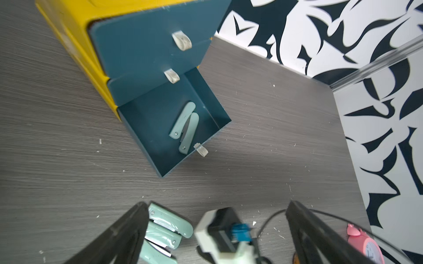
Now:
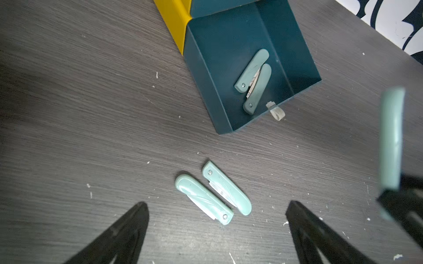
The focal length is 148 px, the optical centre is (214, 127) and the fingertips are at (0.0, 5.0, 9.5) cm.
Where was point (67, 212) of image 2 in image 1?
out of view
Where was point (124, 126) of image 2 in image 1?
[72, 191]
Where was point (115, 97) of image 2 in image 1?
[62, 169]
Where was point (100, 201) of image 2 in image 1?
[53, 262]
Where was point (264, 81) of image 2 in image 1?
[194, 126]
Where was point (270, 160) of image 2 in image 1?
[207, 186]
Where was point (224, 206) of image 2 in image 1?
[172, 233]
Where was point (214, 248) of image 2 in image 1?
out of view
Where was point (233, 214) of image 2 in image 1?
[181, 237]
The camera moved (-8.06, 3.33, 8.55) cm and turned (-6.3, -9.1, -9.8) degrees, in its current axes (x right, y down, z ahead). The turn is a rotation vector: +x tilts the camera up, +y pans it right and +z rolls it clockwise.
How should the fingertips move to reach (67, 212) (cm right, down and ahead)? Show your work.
In image 1: out of view, so can't triangulate
Estimated depth ≈ 16.7 cm
Right of the camera ≈ -16.7 cm
Down from the camera ≈ 9.0 cm
Offset = (right, down, depth) − fingertips = (-16.7, 9.0, 16.7) − (0.0, 5.0, 9.5) = (-16.7, 4.0, 7.2) cm
Would closing now pinch that exact spot? no
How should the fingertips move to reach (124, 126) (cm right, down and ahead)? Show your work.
In image 1: (72, 191)
Lens distortion: small, but non-square pixels can throw off triangulation
Estimated depth ≈ 19.9 cm
Right of the camera = (x − centre x) × depth ÷ focal length = (124 − 214) × 19.9 ÷ 148 = -12.1 cm
Down from the camera = (y − centre y) × depth ÷ focal length = (126 − 127) × 19.9 ÷ 148 = -0.1 cm
Offset = (right, down, depth) − fingertips = (-12.1, -0.1, 19.9) − (0.0, 5.0, 9.5) = (-12.1, -5.1, 10.4) cm
Would closing now pinch that exact spot? no
